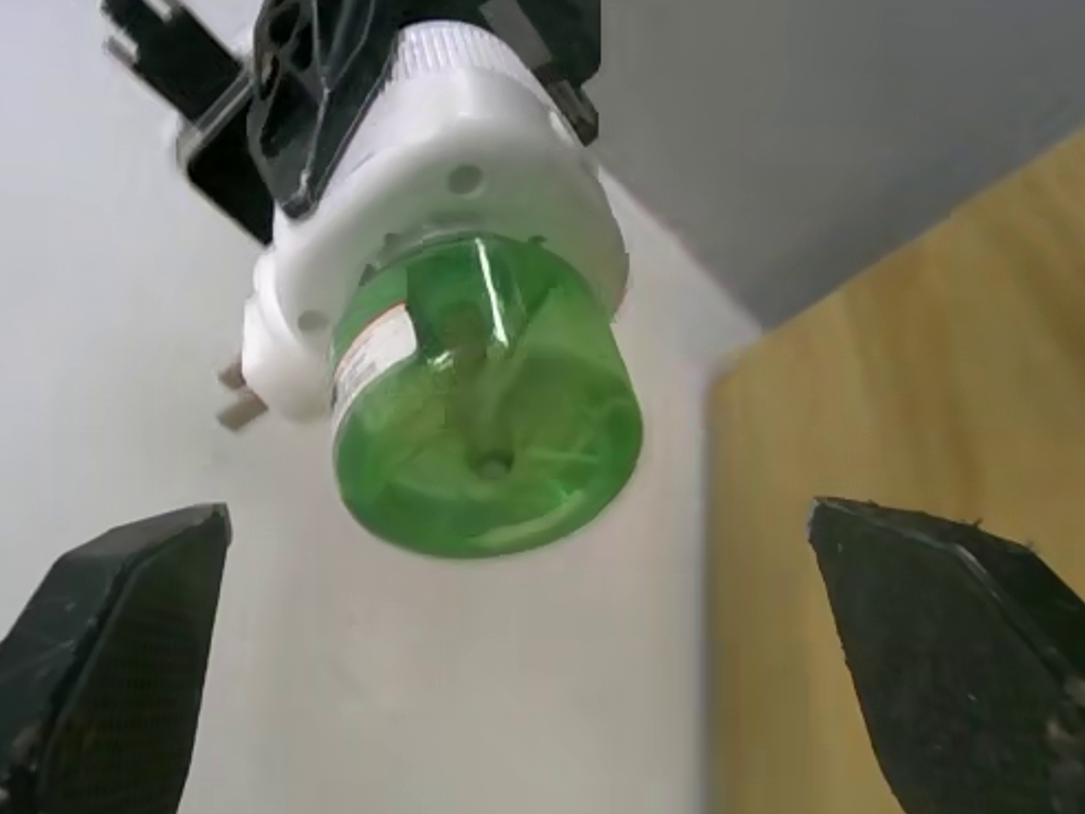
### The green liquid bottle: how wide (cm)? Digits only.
4.5

